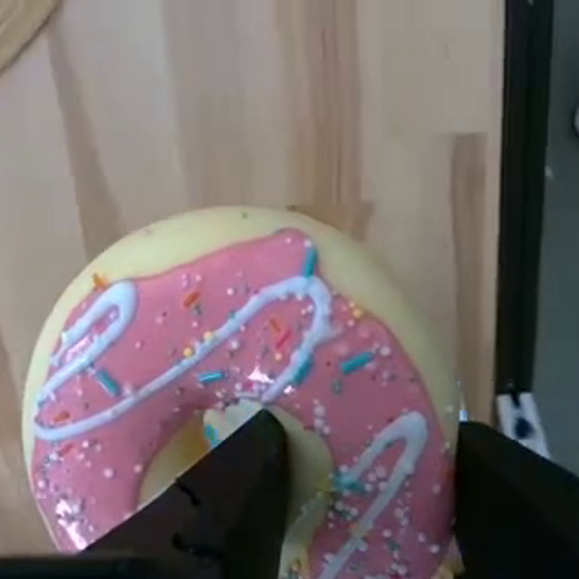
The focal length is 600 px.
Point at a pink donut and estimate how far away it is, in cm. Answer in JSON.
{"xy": [149, 349], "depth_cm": 9.4}
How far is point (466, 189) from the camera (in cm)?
26.9
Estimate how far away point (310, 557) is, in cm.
9.4
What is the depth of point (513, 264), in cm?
28.3
